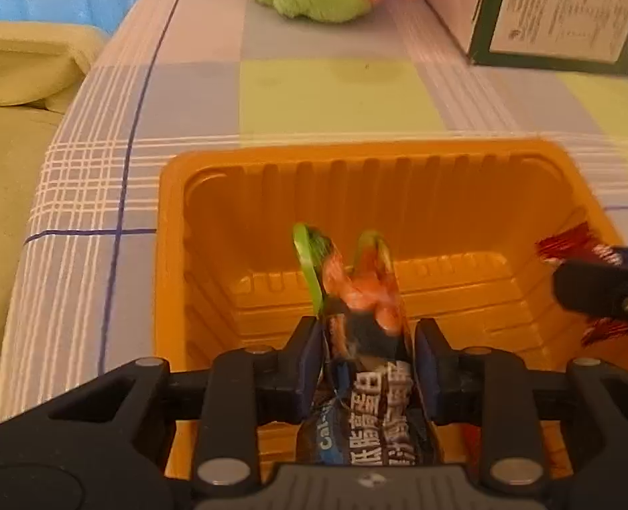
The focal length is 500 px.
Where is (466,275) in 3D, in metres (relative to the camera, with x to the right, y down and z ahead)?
(0.087, 0.013, 0.277)

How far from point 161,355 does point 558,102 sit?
0.384 metres

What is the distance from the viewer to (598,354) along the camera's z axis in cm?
21.4

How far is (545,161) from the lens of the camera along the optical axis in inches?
9.86

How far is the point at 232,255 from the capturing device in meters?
0.253

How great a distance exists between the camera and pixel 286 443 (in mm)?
215

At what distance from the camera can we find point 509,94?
15.20 inches

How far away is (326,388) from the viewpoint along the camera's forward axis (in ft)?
0.445

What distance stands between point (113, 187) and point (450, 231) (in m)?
0.208

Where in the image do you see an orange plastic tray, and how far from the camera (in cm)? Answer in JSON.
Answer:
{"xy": [385, 165], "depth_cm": 23.9}

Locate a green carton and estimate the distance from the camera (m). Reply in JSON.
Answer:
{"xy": [559, 5], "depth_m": 0.363}

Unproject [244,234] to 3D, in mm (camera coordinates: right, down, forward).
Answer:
(-35, -10, 251)

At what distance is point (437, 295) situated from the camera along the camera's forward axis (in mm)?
269

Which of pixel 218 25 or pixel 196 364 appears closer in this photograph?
pixel 196 364

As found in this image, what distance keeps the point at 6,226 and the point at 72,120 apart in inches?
19.02

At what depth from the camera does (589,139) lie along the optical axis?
359 millimetres

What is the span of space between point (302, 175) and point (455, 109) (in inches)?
7.45

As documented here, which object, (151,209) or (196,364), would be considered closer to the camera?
(196,364)

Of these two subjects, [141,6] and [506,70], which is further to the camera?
[141,6]
